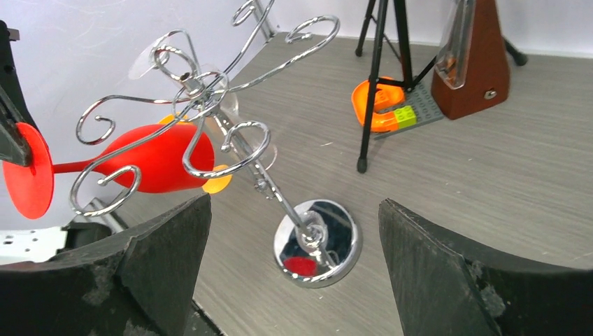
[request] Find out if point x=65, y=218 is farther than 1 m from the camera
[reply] Nope
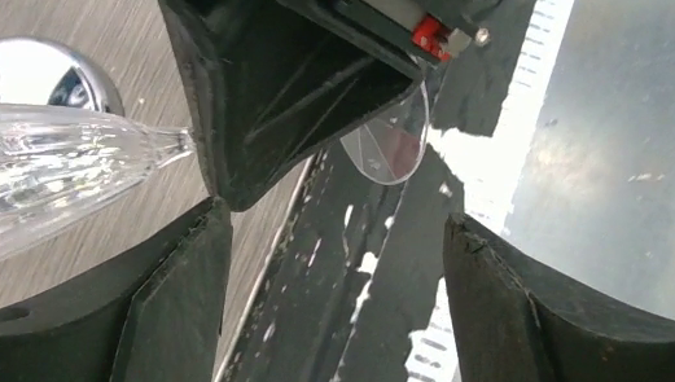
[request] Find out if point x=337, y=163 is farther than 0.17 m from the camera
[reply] Yep
